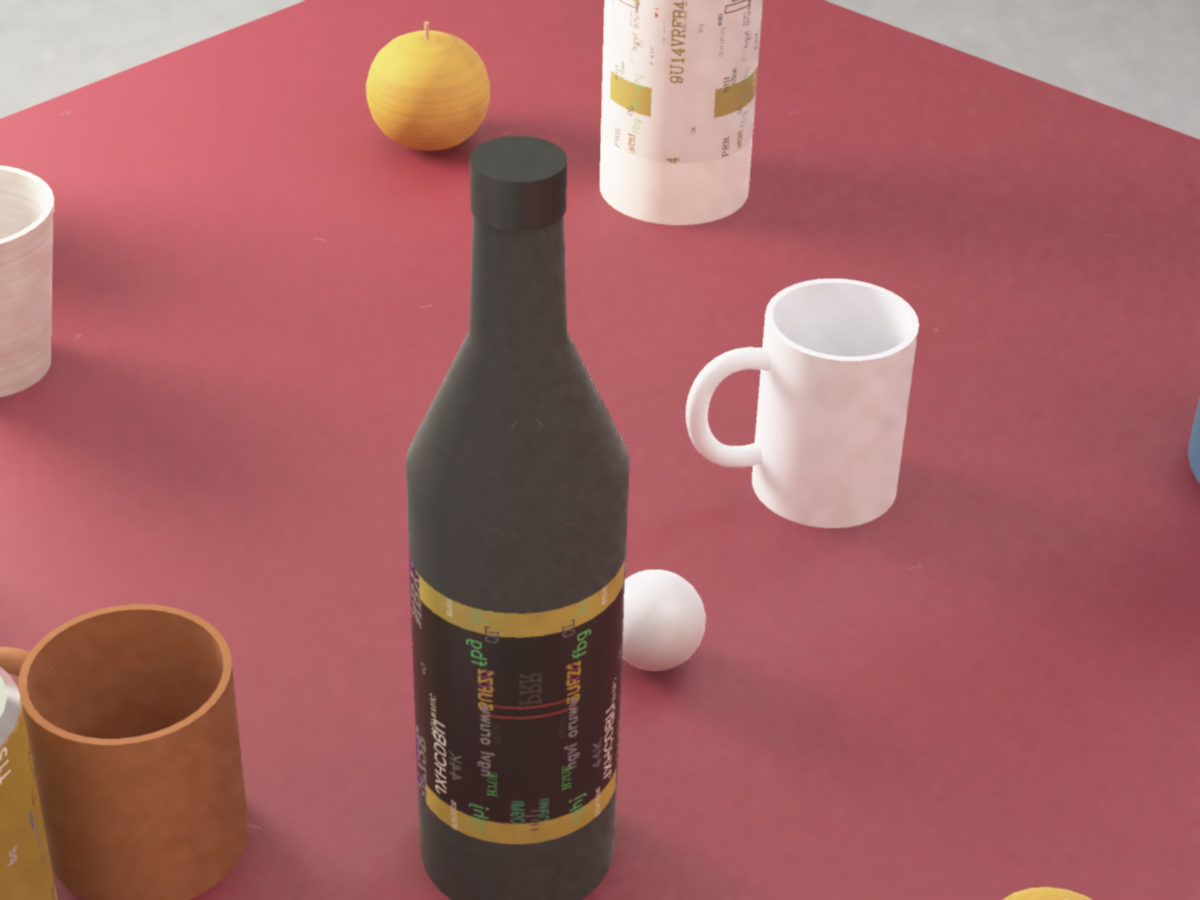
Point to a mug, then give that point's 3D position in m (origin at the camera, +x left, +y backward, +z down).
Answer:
[821,402], at (-0.100, -0.958, -0.021)

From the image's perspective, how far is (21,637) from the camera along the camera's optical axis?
0.92 meters

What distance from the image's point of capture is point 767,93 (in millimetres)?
1365

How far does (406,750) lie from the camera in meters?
0.87

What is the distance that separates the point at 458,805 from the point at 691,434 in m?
0.27

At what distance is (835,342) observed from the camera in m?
1.02

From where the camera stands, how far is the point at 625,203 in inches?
48.43

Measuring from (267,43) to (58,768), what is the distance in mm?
749

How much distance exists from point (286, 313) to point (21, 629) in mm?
274

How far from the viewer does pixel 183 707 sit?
83.6cm

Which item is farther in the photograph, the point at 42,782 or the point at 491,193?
the point at 42,782

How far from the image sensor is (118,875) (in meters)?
0.79

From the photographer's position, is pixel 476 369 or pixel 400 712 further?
pixel 400 712

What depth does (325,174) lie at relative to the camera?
1.26 metres

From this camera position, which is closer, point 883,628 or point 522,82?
point 883,628

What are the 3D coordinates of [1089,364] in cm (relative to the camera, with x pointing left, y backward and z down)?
(-25.7, -111.7, -4.5)

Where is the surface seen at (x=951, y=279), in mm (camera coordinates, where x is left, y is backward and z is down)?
(-196, -1184, -95)

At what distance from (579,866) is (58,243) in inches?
22.20
